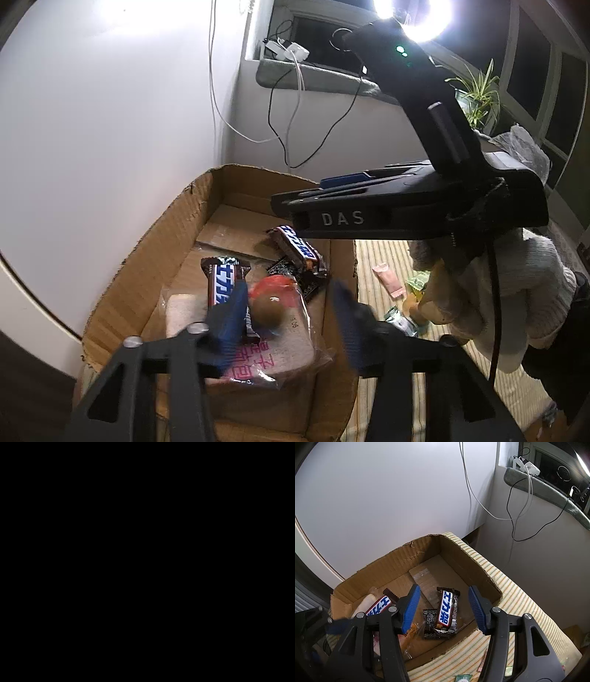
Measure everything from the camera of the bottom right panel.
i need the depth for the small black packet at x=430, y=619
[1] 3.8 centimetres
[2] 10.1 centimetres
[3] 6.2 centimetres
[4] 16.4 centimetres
[4]
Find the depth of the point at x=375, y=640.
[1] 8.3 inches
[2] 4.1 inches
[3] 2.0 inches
[2]
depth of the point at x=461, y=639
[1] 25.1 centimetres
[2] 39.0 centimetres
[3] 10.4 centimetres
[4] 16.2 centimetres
[3]
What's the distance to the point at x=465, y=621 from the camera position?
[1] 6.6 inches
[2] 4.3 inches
[1]
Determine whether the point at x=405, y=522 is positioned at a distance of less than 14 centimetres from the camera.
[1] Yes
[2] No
[2]
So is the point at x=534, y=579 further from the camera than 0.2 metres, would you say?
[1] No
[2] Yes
[2]
